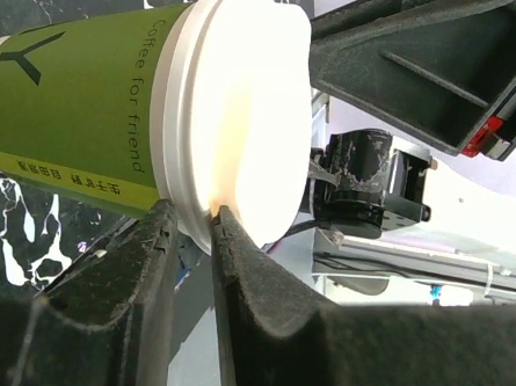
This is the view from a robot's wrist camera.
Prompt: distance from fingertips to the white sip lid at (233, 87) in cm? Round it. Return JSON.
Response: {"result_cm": 4}

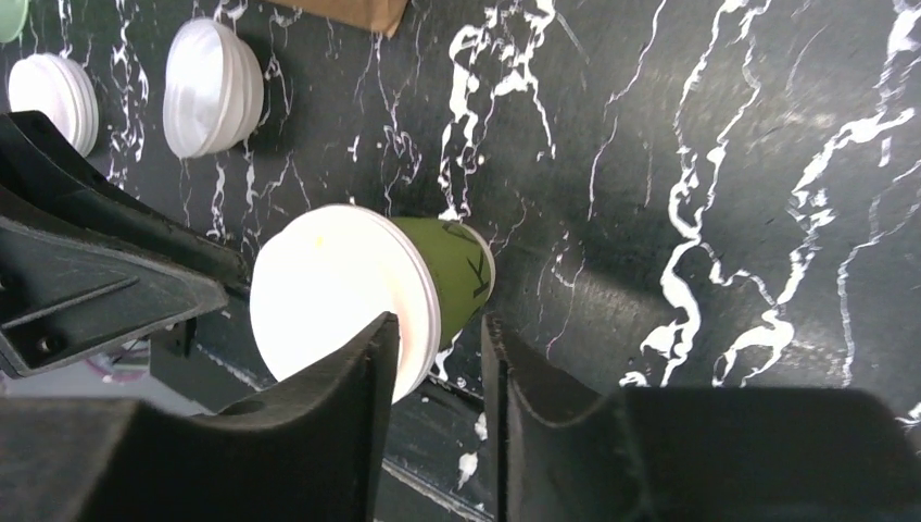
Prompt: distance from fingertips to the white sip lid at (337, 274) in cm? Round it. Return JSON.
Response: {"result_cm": 6}

